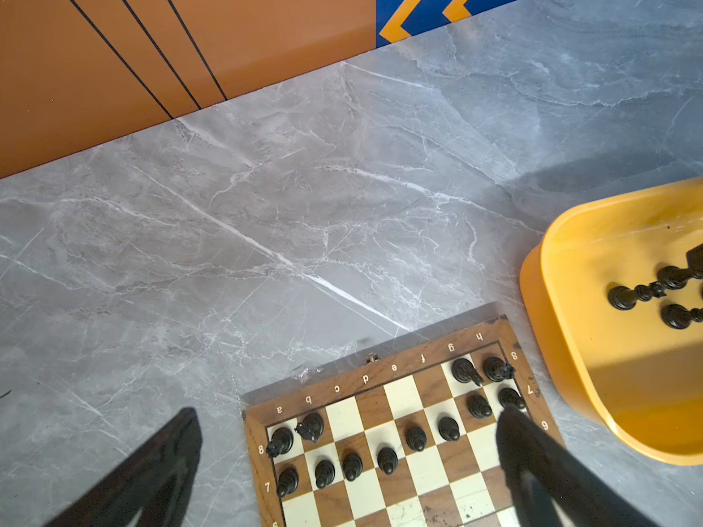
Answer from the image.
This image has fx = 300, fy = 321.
Based on this wrist cam shot, is the yellow tray near [690, 391] left of where the TCP is now?
No.

Does the board near [445, 488] lie left or right of the jaws?
Right.

Along the approach direction, how far is the board near [445, 488] past the fingertips?
About 6.8 cm.

